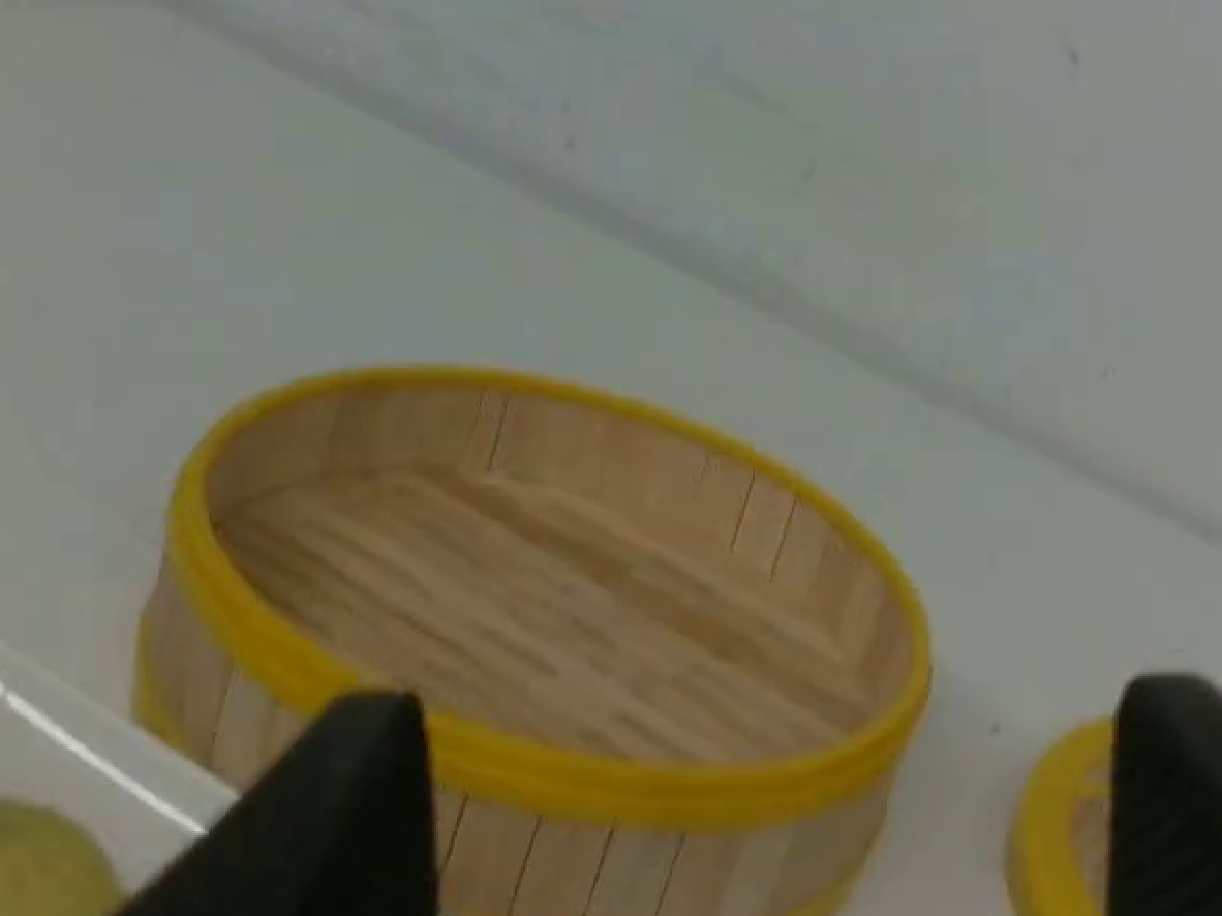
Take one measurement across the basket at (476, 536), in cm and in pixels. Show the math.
Real size ≈ 22.4 cm
Edge pixels: (213, 430), (862, 859)
Apparent size = √((862 − 213)² + (859 − 430)²) = 778 px
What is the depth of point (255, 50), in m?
1.167
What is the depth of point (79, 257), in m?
0.799
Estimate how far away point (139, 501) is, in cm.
62.6
